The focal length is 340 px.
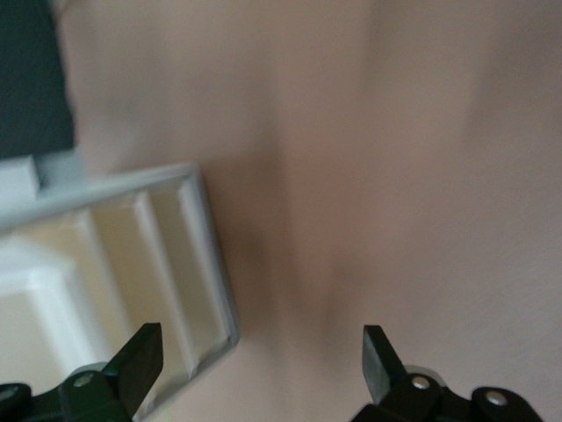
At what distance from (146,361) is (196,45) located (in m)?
0.359

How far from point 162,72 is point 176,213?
186 millimetres

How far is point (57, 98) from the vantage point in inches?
26.53

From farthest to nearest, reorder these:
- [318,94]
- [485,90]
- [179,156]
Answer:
[179,156] > [318,94] > [485,90]

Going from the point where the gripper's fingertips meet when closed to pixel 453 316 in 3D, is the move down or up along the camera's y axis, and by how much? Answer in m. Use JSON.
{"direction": "down", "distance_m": 0.022}

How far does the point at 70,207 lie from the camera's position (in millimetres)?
350

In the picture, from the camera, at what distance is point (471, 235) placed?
0.830 feet

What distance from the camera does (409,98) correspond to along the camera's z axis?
252mm

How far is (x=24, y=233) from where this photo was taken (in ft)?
1.076

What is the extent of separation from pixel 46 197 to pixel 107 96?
0.272 meters

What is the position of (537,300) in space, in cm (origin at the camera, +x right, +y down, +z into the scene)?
(17.8, 6.0, 23.6)

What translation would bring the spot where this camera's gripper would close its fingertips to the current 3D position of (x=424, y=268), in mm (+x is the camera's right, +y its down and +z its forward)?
(129, -17, 121)

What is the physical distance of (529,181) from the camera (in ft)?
0.719

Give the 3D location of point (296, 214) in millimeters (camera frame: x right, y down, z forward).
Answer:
(13, 0, 363)

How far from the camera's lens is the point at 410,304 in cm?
30.5

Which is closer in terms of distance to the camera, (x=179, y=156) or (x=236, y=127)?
(x=236, y=127)

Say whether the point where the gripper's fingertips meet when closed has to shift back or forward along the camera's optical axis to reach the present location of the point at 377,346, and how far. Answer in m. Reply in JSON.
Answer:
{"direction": "back", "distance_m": 0.034}

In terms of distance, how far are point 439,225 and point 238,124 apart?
234 mm

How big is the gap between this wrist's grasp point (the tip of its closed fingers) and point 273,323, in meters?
0.298

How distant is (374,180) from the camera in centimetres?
29.2

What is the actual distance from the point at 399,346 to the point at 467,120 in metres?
0.215

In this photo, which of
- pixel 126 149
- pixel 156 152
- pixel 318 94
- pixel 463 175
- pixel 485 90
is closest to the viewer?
pixel 485 90

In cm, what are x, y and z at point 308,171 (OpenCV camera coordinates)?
(2.4, -4.2, 33.5)

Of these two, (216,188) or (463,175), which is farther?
(216,188)

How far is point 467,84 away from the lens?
0.225 meters

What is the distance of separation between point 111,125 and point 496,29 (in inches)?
22.64

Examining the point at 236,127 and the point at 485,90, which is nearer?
the point at 485,90
